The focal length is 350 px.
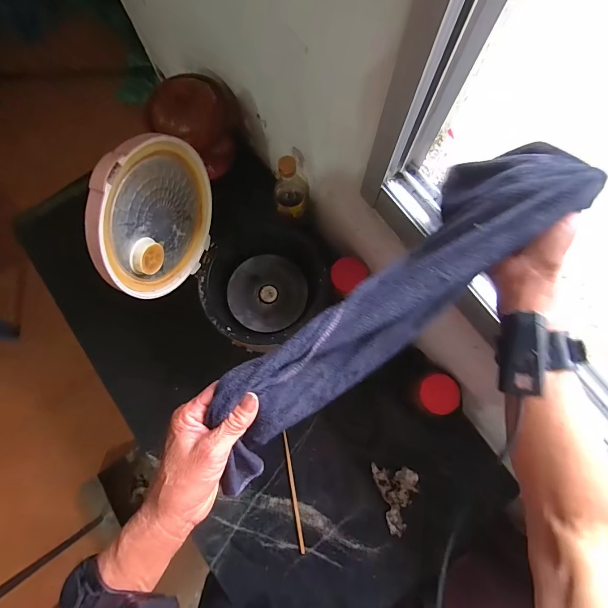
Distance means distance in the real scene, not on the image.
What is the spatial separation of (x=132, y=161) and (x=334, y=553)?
0.778 meters

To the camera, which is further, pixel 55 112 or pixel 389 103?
pixel 55 112

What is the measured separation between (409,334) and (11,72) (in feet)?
6.604

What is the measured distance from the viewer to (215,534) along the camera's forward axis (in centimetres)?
70.1

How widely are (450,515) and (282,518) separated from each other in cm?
35.8

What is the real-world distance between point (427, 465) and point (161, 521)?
69.5 centimetres

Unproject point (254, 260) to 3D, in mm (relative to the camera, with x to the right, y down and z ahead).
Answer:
(-102, -91, 717)

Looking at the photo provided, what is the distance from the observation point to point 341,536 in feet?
2.315

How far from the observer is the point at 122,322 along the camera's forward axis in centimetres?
82.0

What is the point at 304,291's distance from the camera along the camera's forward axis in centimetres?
70.6

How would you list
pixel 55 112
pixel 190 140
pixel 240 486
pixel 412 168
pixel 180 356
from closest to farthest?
pixel 240 486 → pixel 412 168 → pixel 190 140 → pixel 180 356 → pixel 55 112

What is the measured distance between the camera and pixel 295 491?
722 mm

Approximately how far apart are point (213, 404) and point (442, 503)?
0.694 meters

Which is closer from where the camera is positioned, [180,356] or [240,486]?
[240,486]

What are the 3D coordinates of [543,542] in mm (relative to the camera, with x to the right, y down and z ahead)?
(189, 189, 276)

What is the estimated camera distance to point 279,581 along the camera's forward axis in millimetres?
687

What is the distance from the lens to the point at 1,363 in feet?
4.746

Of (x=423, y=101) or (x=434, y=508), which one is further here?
(x=434, y=508)

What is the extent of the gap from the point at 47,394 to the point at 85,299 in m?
1.340

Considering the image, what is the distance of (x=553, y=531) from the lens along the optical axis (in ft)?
0.879

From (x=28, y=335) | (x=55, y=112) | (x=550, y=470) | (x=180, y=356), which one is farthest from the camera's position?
(x=55, y=112)

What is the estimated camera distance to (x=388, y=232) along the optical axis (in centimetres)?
52.2

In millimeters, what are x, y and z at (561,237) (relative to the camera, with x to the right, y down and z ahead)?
(234, -61, 317)
